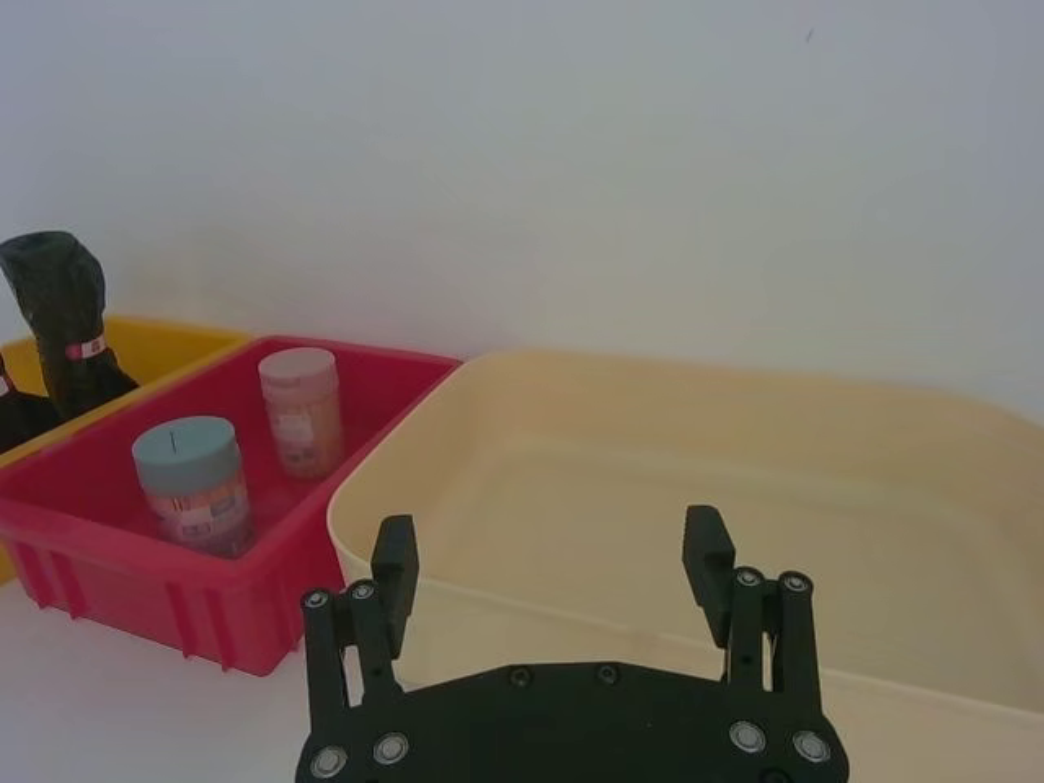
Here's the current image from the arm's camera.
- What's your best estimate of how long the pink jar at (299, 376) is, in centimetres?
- Roughly 8.9 cm.
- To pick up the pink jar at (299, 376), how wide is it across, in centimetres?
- Best guess: 4.5 cm.
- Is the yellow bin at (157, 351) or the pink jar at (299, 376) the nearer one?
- The pink jar sits closer.
